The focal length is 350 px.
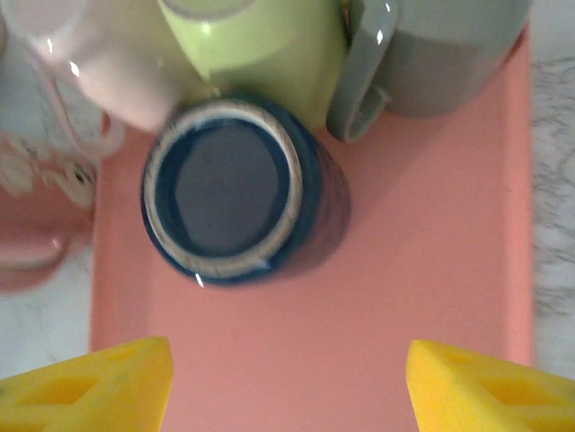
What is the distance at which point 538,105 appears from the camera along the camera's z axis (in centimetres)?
19.0

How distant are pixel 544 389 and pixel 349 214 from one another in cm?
15.0

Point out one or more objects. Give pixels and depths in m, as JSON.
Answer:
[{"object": "green mug", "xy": [260, 45], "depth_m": 0.139}]

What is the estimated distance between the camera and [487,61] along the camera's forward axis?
15.2cm

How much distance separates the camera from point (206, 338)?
0.23 m

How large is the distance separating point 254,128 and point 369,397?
0.535 feet

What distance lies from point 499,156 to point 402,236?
0.07 m

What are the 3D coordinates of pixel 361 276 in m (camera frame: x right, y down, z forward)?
(0.044, 0.034, 0.208)

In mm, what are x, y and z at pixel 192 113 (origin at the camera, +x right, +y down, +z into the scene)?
(-40, -44, 149)

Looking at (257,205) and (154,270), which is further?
(154,270)

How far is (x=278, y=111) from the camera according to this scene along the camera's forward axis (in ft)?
0.46

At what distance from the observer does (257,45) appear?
0.14 metres

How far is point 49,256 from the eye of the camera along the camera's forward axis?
23.5cm

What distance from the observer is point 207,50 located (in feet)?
0.47

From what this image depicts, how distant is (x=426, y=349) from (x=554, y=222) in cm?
15.3

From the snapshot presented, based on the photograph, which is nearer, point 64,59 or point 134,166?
point 64,59

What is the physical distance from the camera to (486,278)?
0.620ft
